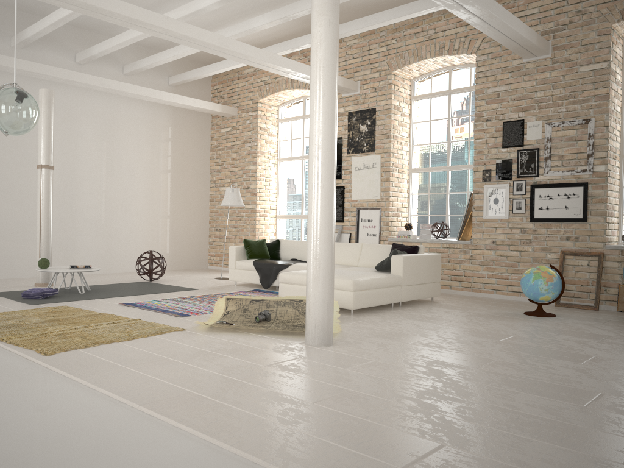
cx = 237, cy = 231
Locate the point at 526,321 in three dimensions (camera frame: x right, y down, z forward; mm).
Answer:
(3241, 1009, 6077)

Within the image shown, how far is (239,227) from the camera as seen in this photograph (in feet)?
39.8

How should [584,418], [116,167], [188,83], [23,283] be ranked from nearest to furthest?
[584,418] → [23,283] → [116,167] → [188,83]

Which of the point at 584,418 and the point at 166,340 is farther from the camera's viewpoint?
the point at 166,340

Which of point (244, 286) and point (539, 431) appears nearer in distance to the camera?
point (539, 431)

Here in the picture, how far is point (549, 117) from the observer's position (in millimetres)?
7621

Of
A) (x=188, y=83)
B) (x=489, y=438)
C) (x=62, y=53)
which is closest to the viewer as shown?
(x=489, y=438)

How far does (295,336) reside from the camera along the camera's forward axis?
5.02 metres

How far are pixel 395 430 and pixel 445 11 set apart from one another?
7.94m

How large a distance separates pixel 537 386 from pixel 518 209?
5045 millimetres

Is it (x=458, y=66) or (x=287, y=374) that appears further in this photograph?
(x=458, y=66)

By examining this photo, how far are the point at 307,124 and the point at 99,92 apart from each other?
4.36 m

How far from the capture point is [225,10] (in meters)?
9.51

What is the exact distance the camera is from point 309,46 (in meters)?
9.24

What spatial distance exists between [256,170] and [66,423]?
9.34 m

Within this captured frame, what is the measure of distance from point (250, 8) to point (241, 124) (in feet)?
10.2

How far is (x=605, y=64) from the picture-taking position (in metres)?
7.14

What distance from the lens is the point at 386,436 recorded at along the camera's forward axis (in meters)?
2.63

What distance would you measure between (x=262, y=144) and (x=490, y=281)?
557cm

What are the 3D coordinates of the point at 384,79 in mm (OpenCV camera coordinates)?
(2585, -2654, 9507)

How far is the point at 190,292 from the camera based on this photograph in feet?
26.9

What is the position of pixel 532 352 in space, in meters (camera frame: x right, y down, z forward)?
(2.46, 1.01, 4.52)

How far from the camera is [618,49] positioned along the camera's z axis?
7375mm
